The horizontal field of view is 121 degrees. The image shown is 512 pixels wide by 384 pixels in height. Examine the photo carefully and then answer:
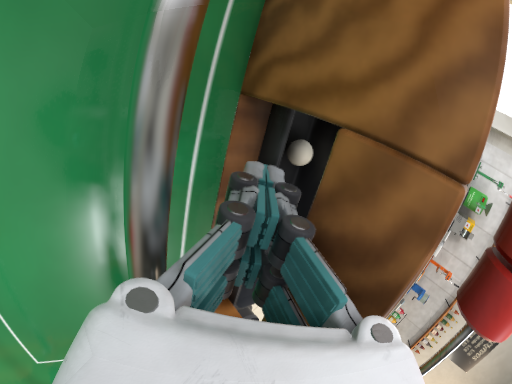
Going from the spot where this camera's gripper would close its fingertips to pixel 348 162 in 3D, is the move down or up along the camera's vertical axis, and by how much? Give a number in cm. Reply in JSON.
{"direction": "up", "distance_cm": 2.3}

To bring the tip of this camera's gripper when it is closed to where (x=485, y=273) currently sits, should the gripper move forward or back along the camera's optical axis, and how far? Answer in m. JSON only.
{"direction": "back", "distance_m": 0.095}

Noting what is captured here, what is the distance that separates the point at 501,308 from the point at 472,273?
0.02 meters

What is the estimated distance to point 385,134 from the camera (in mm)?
81

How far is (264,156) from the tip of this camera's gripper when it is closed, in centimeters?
5.2

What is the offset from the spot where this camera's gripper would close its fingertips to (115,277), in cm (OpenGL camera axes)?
(-11.0, -5.7, -1.1)

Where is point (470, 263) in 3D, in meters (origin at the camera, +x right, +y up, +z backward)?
(3.345, -1.115, -2.600)

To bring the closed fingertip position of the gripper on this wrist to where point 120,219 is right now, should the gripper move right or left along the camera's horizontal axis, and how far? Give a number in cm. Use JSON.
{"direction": "left", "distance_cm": 9.0}

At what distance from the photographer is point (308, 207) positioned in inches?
13.23

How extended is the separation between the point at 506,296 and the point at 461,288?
0.93 inches

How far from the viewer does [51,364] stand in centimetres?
14.7

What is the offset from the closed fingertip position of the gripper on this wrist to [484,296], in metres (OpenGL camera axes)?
(0.079, -0.026, 0.098)

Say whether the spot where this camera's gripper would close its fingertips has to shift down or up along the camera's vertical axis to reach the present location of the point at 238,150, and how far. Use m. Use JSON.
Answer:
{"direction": "up", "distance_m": 0.041}

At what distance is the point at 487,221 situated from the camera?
240.4 centimetres

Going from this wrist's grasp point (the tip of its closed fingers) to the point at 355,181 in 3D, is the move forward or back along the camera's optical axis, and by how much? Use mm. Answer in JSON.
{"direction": "back", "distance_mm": 55}

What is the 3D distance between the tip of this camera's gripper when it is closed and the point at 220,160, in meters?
0.05

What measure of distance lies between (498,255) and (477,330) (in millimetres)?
28

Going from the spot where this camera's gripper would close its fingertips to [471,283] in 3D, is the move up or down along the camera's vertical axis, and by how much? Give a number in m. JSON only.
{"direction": "down", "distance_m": 0.024}

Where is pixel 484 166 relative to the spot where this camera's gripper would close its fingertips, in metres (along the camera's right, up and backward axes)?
(3.372, 0.387, -2.271)

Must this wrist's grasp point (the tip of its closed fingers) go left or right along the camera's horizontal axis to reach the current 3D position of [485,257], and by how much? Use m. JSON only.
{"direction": "right", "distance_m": 0.084}
